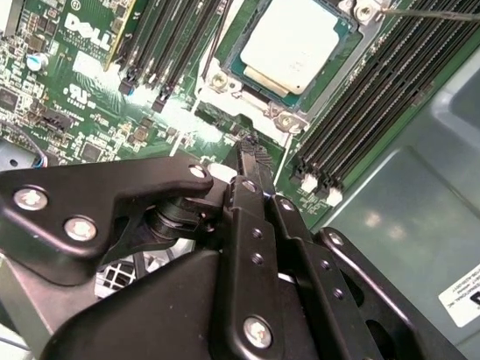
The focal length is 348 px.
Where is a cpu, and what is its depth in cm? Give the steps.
Position in the image: (297, 42)
Edges: (260, 19), (325, 61)
Apparent span = sqrt((325 - 260)^2 + (61 - 19)^2) = 77 px
Actual span: about 4.2 cm
Depth = focal length * actual span / apparent span = 348 * 4.2 / 77 = 19.0 cm
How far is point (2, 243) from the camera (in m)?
0.066
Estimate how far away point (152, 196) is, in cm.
9.7
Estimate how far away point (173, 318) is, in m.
0.066
